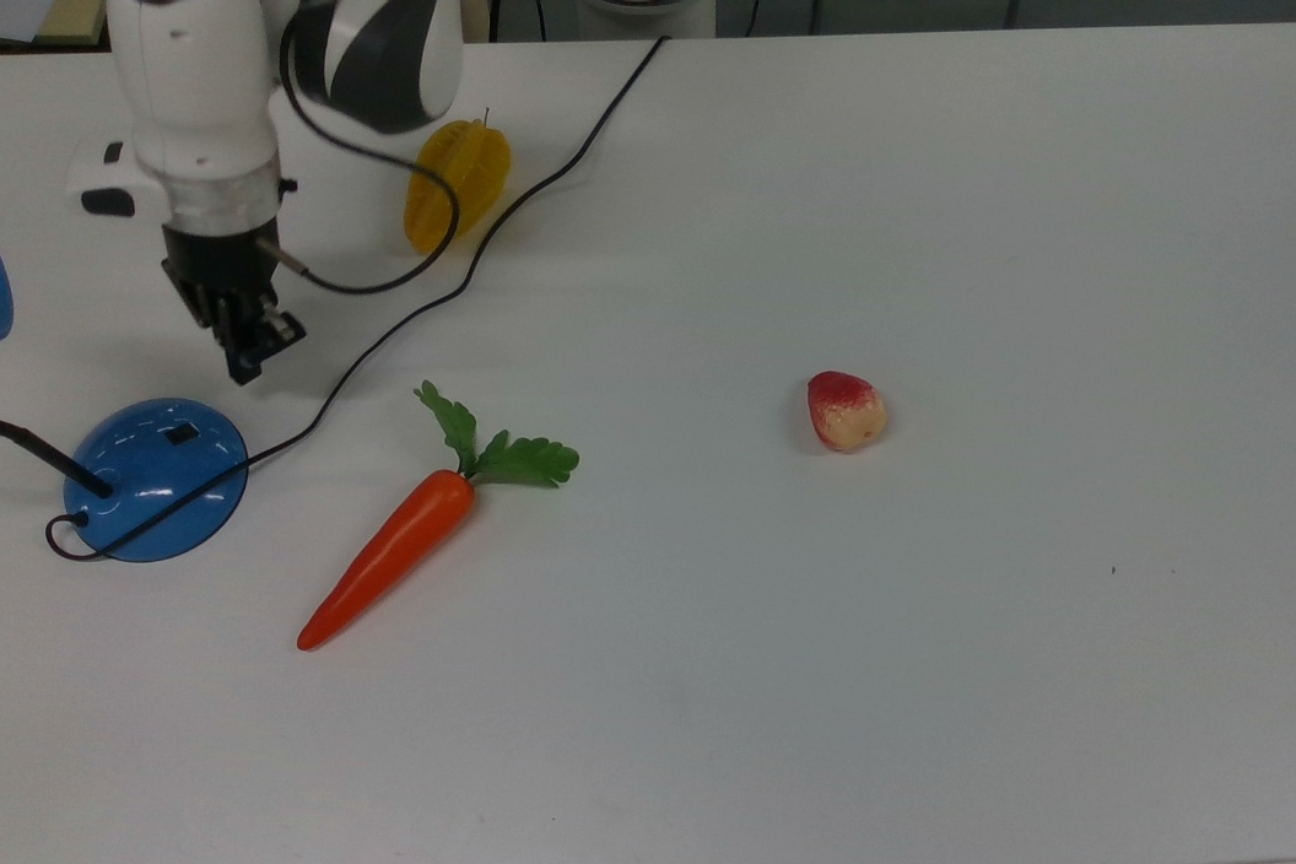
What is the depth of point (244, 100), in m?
0.66
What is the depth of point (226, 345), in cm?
85.3
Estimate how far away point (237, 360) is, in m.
0.85
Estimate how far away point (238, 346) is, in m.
0.83
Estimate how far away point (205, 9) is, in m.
0.61
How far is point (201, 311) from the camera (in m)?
0.82
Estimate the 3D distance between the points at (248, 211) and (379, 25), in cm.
15.1
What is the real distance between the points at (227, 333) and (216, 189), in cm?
15.8
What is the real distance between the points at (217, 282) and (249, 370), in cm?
12.1
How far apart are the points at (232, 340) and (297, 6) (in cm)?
26.3
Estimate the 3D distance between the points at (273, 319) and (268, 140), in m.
0.15
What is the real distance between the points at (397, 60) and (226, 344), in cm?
29.8
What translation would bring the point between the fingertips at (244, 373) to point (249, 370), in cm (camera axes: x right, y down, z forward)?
1.3, -0.2, -2.1
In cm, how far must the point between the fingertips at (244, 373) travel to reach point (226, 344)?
3.7
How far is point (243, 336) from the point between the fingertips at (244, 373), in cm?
6.2
